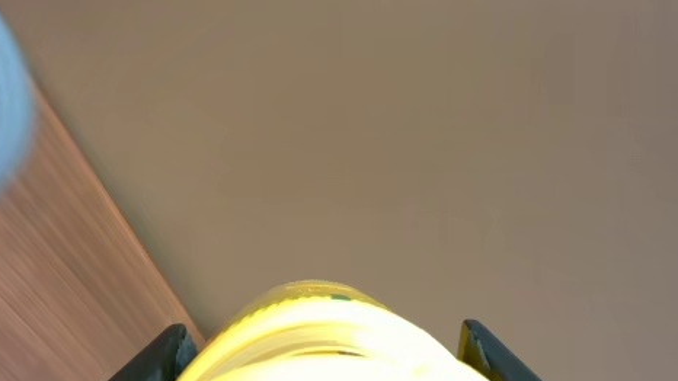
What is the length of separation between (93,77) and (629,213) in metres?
0.581

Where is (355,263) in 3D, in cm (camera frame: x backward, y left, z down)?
(-57.1, -2.0, 8.8)

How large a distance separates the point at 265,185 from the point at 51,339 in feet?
0.905

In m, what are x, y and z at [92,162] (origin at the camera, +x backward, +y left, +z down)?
(-0.589, 0.313, -0.036)

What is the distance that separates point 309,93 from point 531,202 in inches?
9.71

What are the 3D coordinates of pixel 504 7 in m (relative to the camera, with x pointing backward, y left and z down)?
(-0.388, -0.136, -0.151)

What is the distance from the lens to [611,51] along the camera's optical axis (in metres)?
0.384

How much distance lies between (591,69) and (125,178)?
527 mm

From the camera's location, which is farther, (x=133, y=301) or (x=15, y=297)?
(x=133, y=301)

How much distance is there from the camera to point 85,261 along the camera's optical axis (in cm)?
54.3

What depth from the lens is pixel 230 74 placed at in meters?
0.488

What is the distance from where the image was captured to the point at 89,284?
54.1cm

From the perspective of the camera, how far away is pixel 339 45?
0.439 meters

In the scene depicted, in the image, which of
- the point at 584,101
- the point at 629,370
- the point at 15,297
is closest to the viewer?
the point at 584,101

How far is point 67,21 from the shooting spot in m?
0.500

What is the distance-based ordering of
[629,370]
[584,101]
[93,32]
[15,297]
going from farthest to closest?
[629,370]
[93,32]
[15,297]
[584,101]

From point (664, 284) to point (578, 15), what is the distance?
0.289 metres

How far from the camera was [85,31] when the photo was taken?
50.1cm

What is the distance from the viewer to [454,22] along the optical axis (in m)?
0.403

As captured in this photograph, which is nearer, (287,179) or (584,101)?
(584,101)

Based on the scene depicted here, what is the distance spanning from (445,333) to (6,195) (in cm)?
51.9

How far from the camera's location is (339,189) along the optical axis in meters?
0.524
